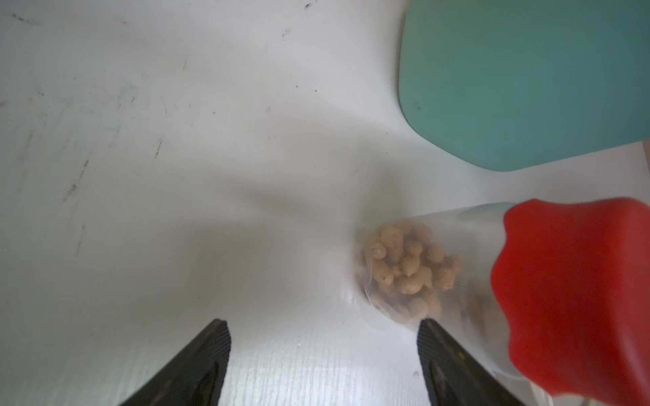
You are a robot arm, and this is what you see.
The red lid sits 8.7 centimetres from the gripper's fingertips.
The lateral move that lines the hand up with the mint-green bin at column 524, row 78 is 12.7 centimetres right.
Measured along the approach axis, the fingertips are short of the mint-green bin by 9.9 centimetres.
